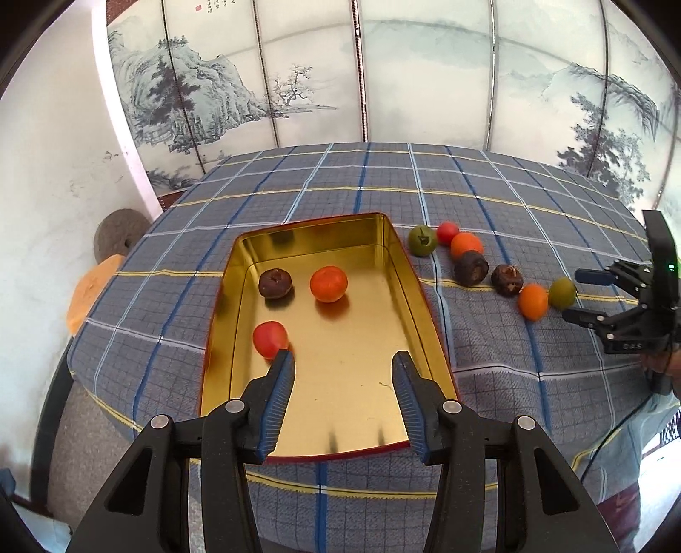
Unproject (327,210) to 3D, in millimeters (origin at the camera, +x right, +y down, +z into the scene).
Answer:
(-21, -118, 388)

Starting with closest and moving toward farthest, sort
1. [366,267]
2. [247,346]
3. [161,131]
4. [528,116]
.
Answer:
[247,346], [366,267], [528,116], [161,131]

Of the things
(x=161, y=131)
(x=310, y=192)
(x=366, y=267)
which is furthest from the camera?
(x=161, y=131)

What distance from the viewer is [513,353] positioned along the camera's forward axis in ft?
0.652

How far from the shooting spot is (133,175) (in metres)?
1.216

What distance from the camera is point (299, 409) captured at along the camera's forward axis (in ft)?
0.638

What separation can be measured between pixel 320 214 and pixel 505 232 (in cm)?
28.1

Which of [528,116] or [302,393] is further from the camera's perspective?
[528,116]

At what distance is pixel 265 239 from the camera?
291 millimetres

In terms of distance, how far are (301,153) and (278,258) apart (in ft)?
1.379

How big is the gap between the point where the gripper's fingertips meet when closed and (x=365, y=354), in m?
0.098

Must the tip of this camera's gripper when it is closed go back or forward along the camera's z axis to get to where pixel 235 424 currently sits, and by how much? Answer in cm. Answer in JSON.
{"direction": "back", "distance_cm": 6.5}

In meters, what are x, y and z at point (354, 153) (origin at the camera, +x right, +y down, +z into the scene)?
(0.030, -0.317, 0.561)

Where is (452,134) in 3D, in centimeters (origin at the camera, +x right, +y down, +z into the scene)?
(43.0, -59.3, 81.9)

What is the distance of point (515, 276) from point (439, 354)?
0.149m

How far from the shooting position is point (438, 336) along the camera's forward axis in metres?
0.176

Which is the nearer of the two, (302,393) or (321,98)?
(302,393)

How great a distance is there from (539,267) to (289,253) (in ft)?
1.074

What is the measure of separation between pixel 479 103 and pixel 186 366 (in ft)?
3.686

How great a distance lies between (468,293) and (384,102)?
2.834 ft

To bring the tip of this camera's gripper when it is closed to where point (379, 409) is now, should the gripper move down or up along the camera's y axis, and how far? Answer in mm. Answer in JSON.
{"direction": "down", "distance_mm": 61}

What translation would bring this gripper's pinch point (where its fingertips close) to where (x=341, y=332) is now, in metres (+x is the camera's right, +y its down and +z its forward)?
(0.000, 0.007, 0.111)

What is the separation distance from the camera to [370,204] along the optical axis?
0.390 m

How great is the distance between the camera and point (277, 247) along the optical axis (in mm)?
302

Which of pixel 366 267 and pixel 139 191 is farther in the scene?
pixel 139 191

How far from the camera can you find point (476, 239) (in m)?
0.272

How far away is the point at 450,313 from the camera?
232 mm
